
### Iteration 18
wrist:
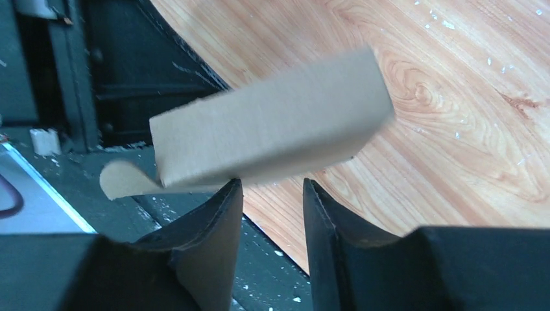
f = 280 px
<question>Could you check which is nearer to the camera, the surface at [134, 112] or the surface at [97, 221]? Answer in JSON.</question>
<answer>{"result": "surface at [134, 112]"}</answer>
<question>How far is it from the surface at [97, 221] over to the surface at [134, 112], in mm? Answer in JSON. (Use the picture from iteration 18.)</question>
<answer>{"result_mm": 197}</answer>
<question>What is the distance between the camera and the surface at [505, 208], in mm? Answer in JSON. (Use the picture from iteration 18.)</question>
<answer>{"result_mm": 200}</answer>

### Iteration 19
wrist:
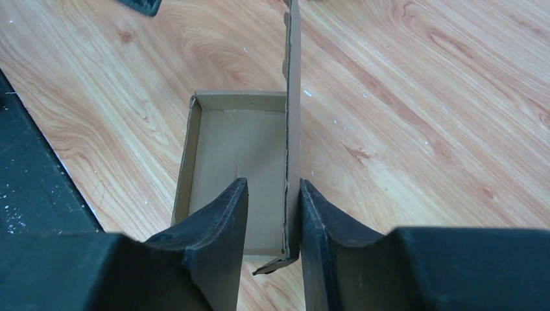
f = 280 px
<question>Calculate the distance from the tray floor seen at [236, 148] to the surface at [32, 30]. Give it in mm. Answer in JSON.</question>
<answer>{"result_mm": 260}</answer>

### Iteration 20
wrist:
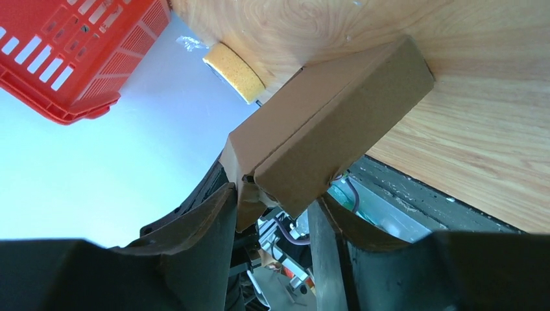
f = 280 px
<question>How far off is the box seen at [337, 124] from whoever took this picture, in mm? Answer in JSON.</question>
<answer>{"result_mm": 111}</answer>
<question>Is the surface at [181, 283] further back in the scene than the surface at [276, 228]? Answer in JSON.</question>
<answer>{"result": false}</answer>
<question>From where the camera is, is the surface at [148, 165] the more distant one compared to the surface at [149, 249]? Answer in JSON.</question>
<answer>{"result": true}</answer>
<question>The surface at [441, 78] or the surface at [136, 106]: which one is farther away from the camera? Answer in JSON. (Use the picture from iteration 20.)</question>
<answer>{"result": "surface at [136, 106]"}</answer>
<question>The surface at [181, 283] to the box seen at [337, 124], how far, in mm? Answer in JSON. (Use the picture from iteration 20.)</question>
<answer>{"result_mm": 79}</answer>
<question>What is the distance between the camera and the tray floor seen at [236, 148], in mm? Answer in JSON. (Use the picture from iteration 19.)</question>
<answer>{"result_mm": 246}</answer>
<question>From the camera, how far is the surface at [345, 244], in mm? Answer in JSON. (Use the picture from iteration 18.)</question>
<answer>{"result_mm": 63}</answer>
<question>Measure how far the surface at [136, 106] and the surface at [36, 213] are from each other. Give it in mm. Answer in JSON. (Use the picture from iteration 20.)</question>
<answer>{"result_mm": 371}</answer>
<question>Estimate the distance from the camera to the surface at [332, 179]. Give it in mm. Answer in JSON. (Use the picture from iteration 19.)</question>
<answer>{"result_mm": 237}</answer>
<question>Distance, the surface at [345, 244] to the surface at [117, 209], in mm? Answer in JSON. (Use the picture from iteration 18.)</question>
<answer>{"result_mm": 257}</answer>
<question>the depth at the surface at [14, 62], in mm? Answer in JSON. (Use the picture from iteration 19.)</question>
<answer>{"result_mm": 279}</answer>
